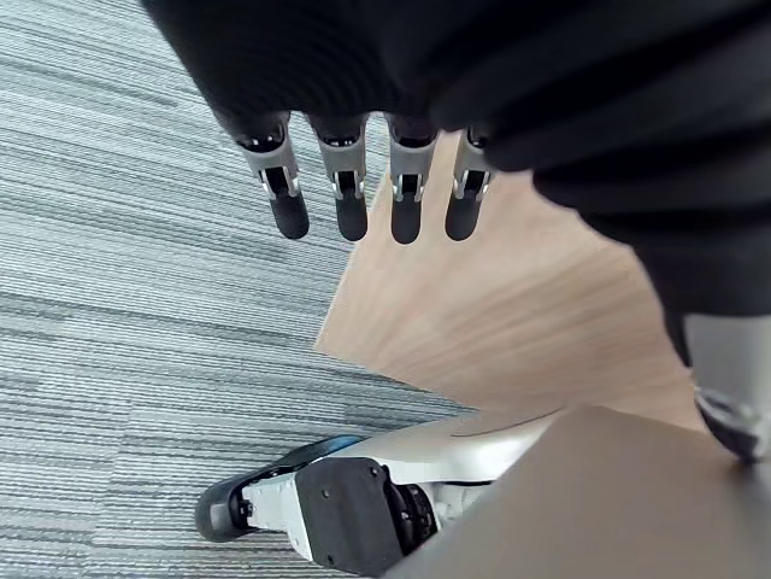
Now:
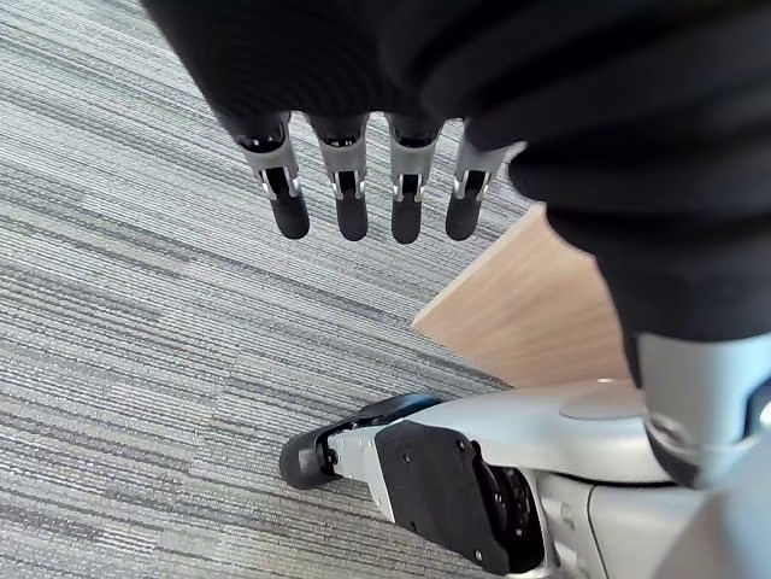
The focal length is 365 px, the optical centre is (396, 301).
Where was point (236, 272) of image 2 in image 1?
[119, 321]
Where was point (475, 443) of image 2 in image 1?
moved
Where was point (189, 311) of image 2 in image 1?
[71, 374]
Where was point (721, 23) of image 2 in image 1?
on the gripper
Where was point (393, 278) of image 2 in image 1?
[298, 298]
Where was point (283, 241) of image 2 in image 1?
[171, 279]
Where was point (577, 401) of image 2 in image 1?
moved
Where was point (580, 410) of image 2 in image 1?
moved
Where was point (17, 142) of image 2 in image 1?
out of view
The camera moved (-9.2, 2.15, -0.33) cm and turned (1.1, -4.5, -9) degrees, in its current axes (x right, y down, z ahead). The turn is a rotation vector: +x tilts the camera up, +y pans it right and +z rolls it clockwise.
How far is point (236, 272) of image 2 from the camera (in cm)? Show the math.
In image 1: (119, 321)
Lens distortion: small
Without the rotation = (119, 321) rotated by (-1.1, 4.5, 9) degrees = (161, 288)
Shift in x = 161 - 236 = -75 px
Pixels from centre = 161 - 396 = -235 px
Depth = (focal length * move right - pixels from centre * move ahead) / shift = (365 * (-9.2) - (-235) * (-0.33)) / (-75) = (-3358 - 77.55) / (-75) = -3435.55 / (-75) = 45.8 cm
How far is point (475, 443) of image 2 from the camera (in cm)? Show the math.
In image 1: it moved, so can't triangulate
Depth ≈ 12.3 cm
